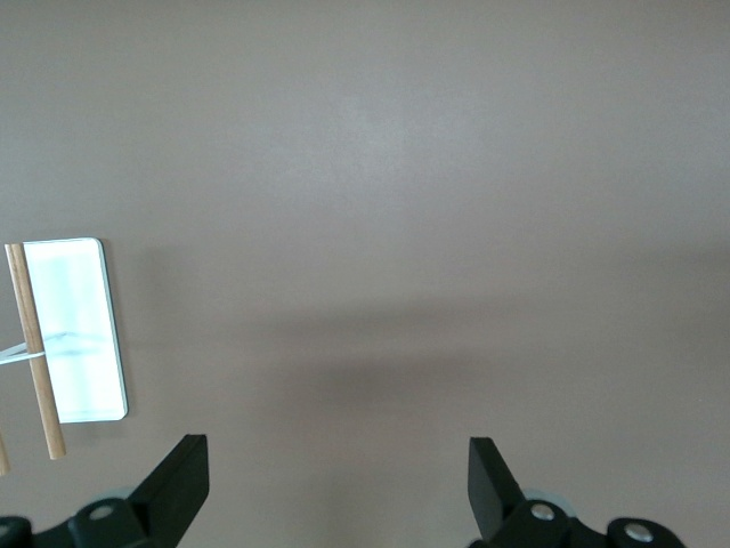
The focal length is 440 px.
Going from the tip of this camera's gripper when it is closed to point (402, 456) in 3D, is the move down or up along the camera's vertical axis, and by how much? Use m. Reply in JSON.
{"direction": "down", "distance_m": 0.171}

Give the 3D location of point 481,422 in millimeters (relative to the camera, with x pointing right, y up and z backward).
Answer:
(146, -186, -570)

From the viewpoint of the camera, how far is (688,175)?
0.513 meters

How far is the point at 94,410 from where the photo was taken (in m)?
0.579

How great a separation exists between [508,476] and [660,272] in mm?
521

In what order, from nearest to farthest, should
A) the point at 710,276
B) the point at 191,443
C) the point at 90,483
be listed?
the point at 191,443, the point at 710,276, the point at 90,483

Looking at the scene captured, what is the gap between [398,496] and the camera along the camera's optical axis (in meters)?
0.590

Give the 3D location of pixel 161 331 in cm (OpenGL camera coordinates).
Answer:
(-26.6, -6.7, -56.4)

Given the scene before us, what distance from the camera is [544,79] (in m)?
0.502

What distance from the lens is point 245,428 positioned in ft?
1.909

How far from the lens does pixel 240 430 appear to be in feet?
1.912

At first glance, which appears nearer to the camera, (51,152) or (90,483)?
(51,152)

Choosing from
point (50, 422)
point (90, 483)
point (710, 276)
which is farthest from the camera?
point (90, 483)

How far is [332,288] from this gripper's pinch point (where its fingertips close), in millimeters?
389

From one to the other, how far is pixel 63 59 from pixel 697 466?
934 millimetres

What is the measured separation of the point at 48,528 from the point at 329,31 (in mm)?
755

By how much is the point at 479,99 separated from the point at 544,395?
37.2 centimetres

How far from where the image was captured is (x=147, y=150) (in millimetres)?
529

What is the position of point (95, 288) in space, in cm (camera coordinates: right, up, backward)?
(-34.5, -1.2, -55.4)

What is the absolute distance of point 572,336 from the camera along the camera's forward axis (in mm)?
548

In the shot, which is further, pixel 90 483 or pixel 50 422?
pixel 90 483

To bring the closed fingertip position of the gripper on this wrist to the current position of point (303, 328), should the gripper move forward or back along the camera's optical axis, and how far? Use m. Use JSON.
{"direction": "forward", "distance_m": 0.393}

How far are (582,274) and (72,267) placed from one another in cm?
63.2

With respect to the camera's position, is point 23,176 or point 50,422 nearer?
point 50,422

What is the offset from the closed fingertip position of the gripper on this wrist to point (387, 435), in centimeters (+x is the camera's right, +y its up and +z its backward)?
(3.5, -14.2, -41.3)

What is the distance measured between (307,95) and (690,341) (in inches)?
21.86

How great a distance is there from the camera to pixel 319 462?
58.6 cm
